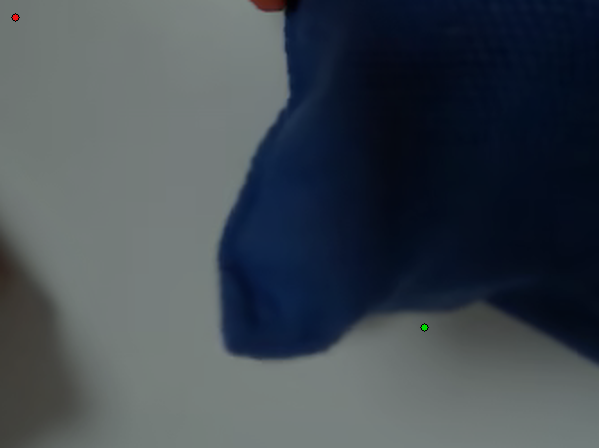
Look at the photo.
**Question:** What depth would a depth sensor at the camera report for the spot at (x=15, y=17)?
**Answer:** approximately 12.0 cm

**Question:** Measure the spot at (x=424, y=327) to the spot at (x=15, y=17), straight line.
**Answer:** approximately 9.3 cm

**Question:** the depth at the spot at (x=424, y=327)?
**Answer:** approximately 12.0 cm

